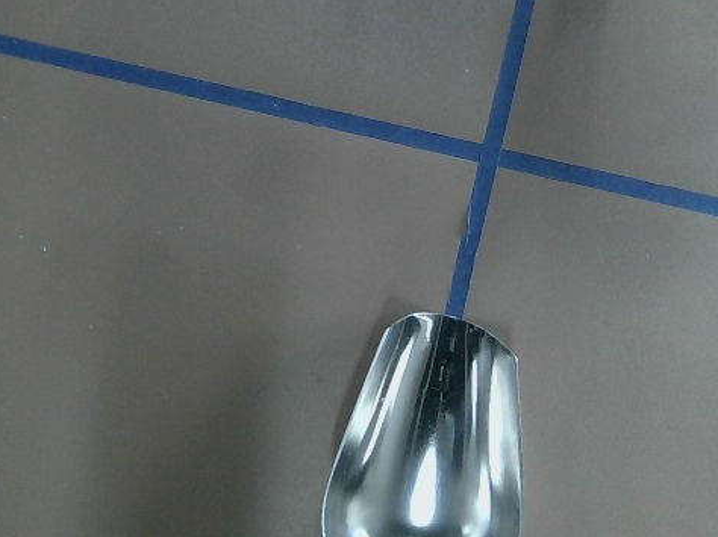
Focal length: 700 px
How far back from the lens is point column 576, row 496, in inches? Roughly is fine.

I'd say 15 inches.

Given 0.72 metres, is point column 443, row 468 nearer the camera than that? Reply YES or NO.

YES

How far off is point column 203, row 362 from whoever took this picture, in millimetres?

The camera is 373 millimetres from point column 203, row 362.

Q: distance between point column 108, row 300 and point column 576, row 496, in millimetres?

About 273 millimetres apart.

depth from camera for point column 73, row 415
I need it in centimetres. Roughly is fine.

It's about 37 centimetres away.

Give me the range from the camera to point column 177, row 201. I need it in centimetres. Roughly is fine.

Around 37 centimetres.

